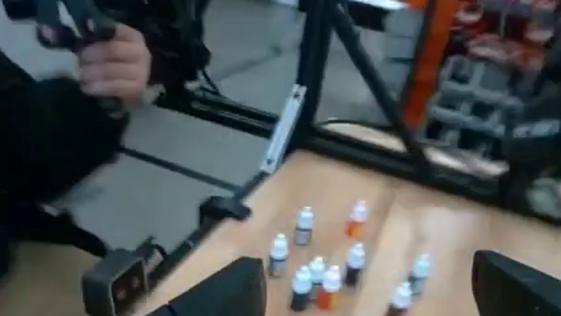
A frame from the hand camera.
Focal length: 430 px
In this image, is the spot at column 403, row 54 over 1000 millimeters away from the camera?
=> Yes
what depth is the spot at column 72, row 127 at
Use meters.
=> I'd estimate 0.666 meters.
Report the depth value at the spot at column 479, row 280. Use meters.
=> Looks like 0.098 meters.
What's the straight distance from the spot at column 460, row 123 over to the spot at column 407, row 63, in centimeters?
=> Just about 55.1 centimeters.
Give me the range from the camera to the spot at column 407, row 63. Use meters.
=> 2.586 meters.
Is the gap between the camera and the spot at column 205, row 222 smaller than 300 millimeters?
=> No
